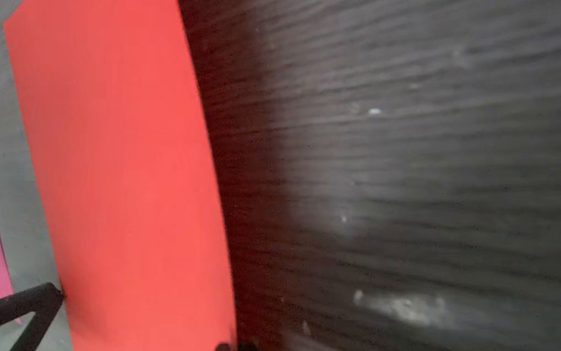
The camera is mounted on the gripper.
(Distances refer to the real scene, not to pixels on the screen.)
direct distance the spot at (x=53, y=222)–the spot at (x=268, y=308) ... 17.7 cm
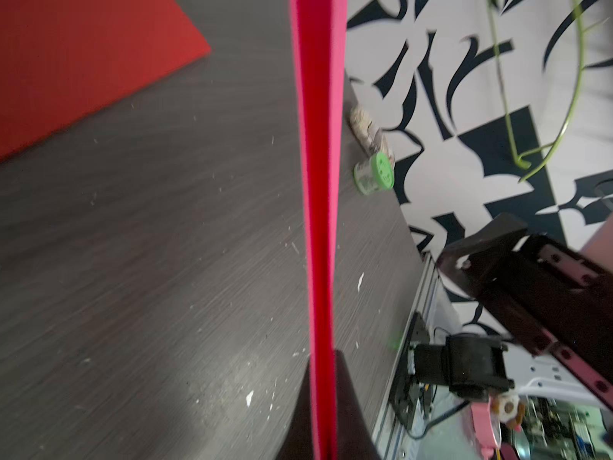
direct distance the spot at (x=245, y=380)–the spot at (x=218, y=242) ... 12.3 cm
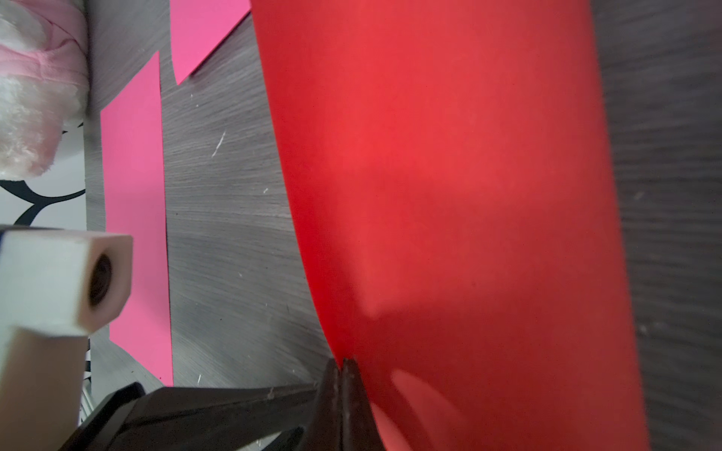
direct distance the spot at (x=229, y=130)–the spot at (x=325, y=421) ... 16.2 cm
